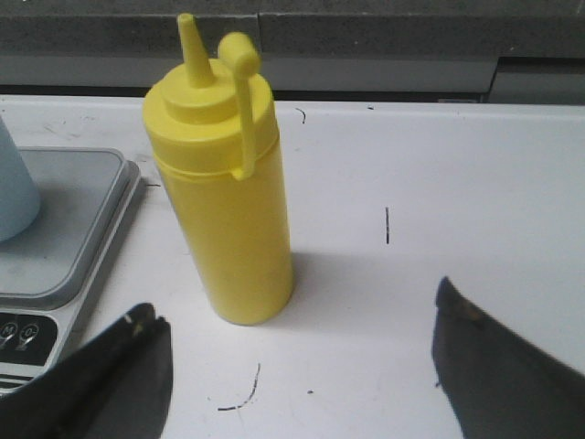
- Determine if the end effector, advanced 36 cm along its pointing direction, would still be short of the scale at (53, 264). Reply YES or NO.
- NO
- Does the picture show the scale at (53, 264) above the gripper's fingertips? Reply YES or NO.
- YES
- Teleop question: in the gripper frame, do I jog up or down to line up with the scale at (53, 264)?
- down
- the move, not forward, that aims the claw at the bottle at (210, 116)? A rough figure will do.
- 4 cm to the left; 4 cm up
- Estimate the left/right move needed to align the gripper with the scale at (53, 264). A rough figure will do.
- 16 cm to the left
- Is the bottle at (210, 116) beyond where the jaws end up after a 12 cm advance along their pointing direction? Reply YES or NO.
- NO
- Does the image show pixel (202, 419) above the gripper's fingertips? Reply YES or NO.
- NO
